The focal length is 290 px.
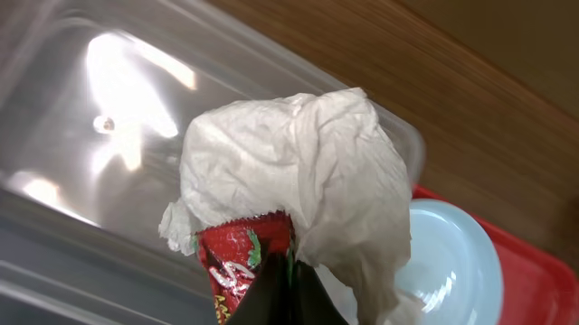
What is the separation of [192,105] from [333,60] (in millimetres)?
143

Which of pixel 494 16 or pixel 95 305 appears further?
pixel 494 16

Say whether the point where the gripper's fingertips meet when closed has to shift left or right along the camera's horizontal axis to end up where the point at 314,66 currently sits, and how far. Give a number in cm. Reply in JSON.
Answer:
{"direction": "right", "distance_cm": 2.5}

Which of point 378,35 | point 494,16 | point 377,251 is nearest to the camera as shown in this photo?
point 377,251

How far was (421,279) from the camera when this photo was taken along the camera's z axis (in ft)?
0.998

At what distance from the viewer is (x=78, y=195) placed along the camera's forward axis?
0.242m

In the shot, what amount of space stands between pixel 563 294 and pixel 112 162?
499 millimetres

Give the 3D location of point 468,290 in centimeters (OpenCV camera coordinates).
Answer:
(19.1, 13.6, 31.2)

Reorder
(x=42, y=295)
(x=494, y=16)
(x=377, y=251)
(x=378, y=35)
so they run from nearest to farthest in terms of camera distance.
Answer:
(x=377, y=251), (x=42, y=295), (x=378, y=35), (x=494, y=16)

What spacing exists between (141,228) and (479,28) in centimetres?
40.9

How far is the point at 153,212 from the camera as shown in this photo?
25.3 cm

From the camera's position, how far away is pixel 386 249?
0.100 metres

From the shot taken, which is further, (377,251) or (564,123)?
(564,123)

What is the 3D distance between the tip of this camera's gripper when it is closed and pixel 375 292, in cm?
3.2

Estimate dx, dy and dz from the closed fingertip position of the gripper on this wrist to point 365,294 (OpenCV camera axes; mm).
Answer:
(27, 11, 4)

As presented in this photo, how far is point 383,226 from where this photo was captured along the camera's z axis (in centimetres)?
10.1

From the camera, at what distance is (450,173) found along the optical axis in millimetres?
318

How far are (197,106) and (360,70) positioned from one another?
164 mm

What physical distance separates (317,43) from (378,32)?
69mm

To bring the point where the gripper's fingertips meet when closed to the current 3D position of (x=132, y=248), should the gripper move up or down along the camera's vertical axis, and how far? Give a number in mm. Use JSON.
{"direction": "down", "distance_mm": 39}

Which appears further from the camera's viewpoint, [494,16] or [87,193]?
[494,16]

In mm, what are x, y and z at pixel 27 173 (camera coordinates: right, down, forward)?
(-213, 8, 235)

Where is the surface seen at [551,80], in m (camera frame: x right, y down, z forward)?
(0.313, -0.099, 0.348)

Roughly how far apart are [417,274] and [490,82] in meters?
0.231

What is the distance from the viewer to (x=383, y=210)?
102 mm

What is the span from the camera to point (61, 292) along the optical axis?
0.785 ft

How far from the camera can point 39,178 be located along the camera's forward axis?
23.7 centimetres
